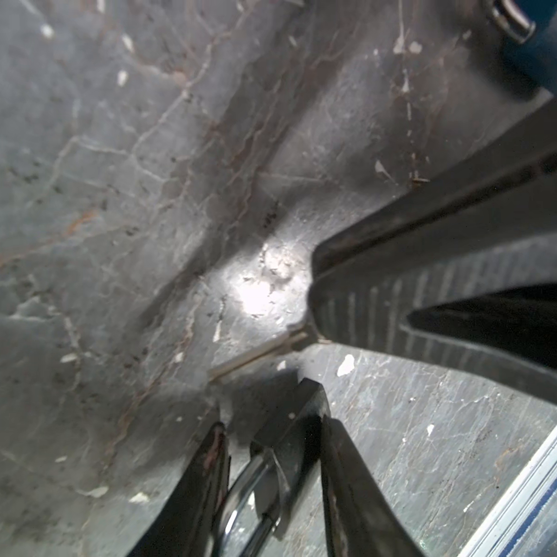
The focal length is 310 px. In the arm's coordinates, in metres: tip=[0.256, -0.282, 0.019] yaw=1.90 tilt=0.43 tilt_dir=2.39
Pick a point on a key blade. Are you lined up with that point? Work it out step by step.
Key blade: pixel (254, 354)
Spot straight below the gripper: (273, 444)
Gap right in the image ≈ -0.003 m
Gap up in the image ≈ 0.023 m
Image right, in the arm's axes = (cos(yaw), sin(yaw)) = (cos(1.90), sin(1.90)) = (-0.323, 0.946)
Image up, in the arm's axes = (-sin(yaw), cos(yaw)) = (-0.946, -0.323)
Move = gap right * image right + gap up * image up = -0.003 * (-0.323, 0.946) + 0.023 * (-0.946, -0.323) = (-0.021, -0.010) m
Target = tip + move = (0.256, -0.282) + (-0.021, -0.010) = (0.235, -0.292) m
Length of the move = sqrt((-0.021)^2 + (-0.010)^2) = 0.023 m
Lined up (within 0.02 m)? 0.023 >= 0.02, so no
